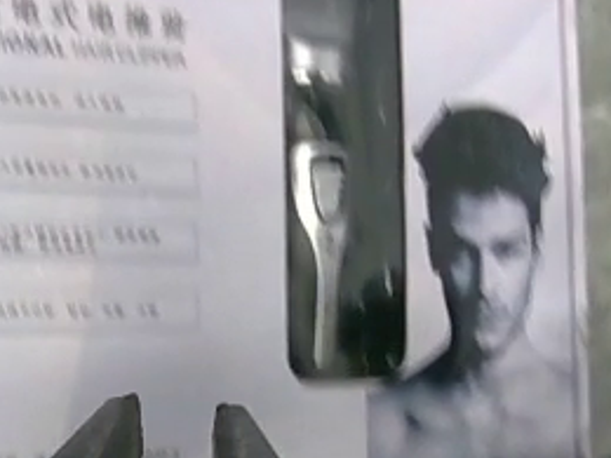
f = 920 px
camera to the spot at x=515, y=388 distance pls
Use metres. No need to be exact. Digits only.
0.33
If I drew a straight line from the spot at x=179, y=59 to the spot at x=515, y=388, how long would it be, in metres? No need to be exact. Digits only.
0.16
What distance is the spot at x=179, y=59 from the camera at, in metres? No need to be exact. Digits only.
0.28
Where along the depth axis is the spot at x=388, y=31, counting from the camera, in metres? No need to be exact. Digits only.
0.32
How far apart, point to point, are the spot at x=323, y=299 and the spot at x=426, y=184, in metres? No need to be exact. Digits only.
0.06
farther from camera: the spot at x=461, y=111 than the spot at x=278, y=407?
Yes.
